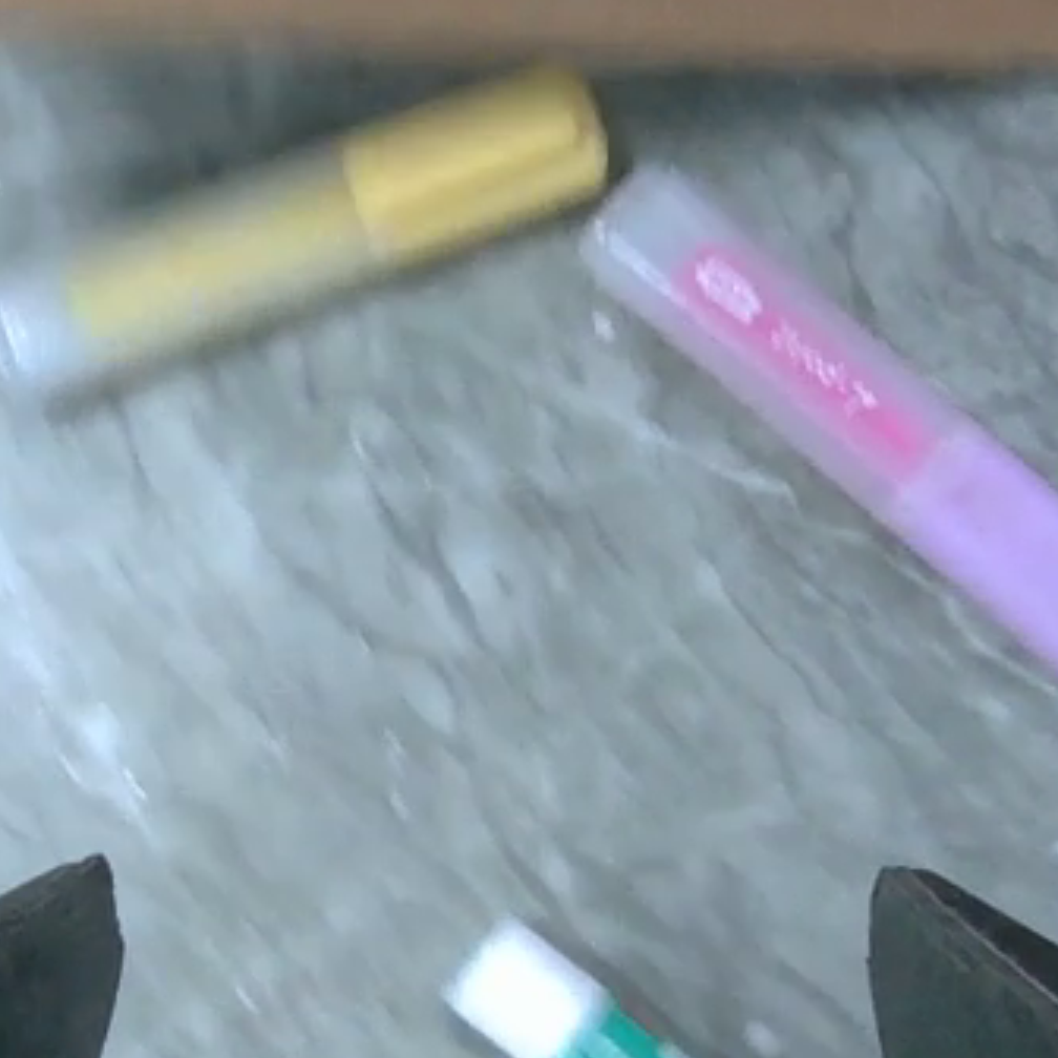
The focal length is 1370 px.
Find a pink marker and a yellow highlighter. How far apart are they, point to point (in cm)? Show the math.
Pink marker: pixel (801, 363), depth ≈ 23.5 cm
Yellow highlighter: pixel (486, 159), depth ≈ 24.0 cm
Offset across the image ≈ 6.6 cm
Depth offset = 24.0 - 23.5 = 0.5 cm
Straight-line distance = sqrt(offset across the image^2 + depth offset^2) = sqrt(6.6^2 + 0.5^2) = 6.6 cm
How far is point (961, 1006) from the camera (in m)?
0.116
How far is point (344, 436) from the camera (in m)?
0.256
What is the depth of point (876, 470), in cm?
23.4
